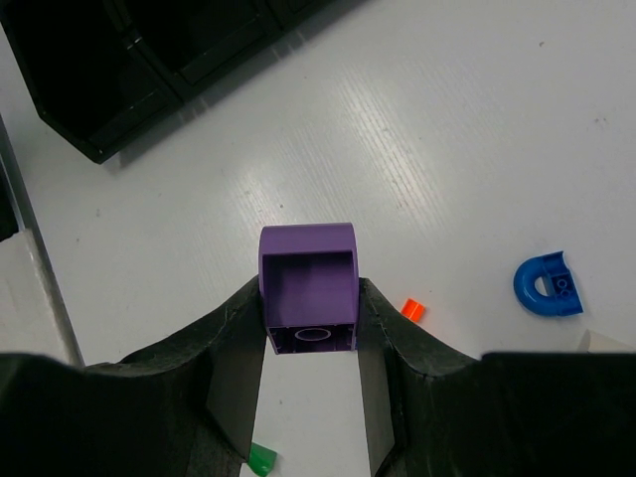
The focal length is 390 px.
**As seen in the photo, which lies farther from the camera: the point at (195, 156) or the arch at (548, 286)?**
The point at (195, 156).

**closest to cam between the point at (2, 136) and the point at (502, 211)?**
The point at (502, 211).

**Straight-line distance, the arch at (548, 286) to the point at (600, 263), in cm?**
4.5 cm.

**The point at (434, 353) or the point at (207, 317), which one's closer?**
The point at (434, 353).

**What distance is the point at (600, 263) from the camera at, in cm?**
30.4 cm.

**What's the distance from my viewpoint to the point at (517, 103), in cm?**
33.2 cm.

